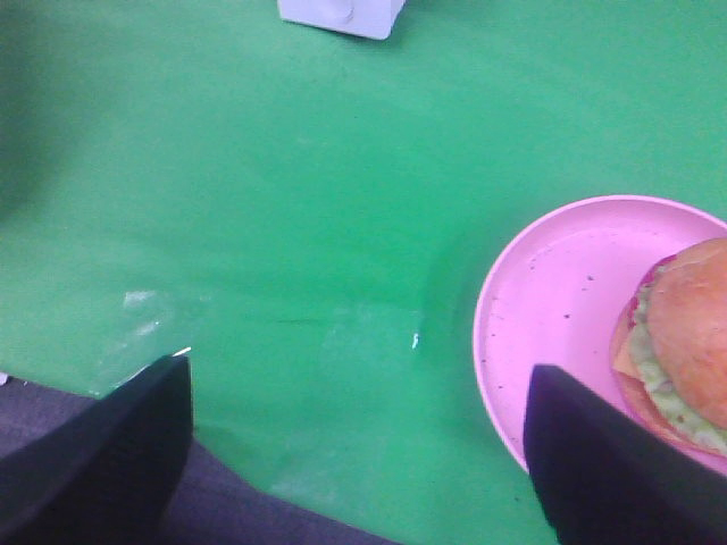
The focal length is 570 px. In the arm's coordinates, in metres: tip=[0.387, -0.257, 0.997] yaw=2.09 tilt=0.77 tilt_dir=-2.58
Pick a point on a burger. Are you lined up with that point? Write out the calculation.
Burger: at (670, 334)
Going straight down, the gripper lands at: (369, 463)
Offset right in the picture ≈ 0.156 m
Offset up in the picture ≈ 0.059 m
Picture right, in the arm's axes = (cos(yaw), sin(yaw)) = (cos(2.09), sin(2.09)) = (-0.496, 0.868)
Picture up, in the arm's axes = (-sin(yaw), cos(yaw)) = (-0.868, -0.496)
Move = offset right × picture right + offset up × picture up = 0.156 × (-0.496, 0.868) + 0.059 × (-0.868, -0.496) = (-0.129, 0.106) m
Target = tip + move = (0.387, -0.257) + (-0.129, 0.106) = (0.258, -0.151) m
Length of the move = √((-0.129)² + 0.106²) = 0.167 m
Lined up (within 0.02 m)? 0.167 ≥ 0.02, so no
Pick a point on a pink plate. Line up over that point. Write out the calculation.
Pink plate: at (559, 286)
Going straight down, the gripper lands at: (369, 463)
Offset right in the picture ≈ 0.128 m
Offset up in the picture ≈ 0.110 m
Picture right, in the arm's axes = (cos(yaw), sin(yaw)) = (cos(2.09), sin(2.09)) = (-0.496, 0.868)
Picture up, in the arm's axes = (-sin(yaw), cos(yaw)) = (-0.868, -0.496)
Move = offset right × picture right + offset up × picture up = 0.128 × (-0.496, 0.868) + 0.110 × (-0.868, -0.496) = (-0.159, 0.057) m
Target = tip + move = (0.387, -0.257) + (-0.159, 0.057) = (0.228, -0.200) m
Length of the move = √((-0.159)² + 0.057²) = 0.169 m
Lined up to begin with (within 0.02 m)? 0.169 ≥ 0.02, so no
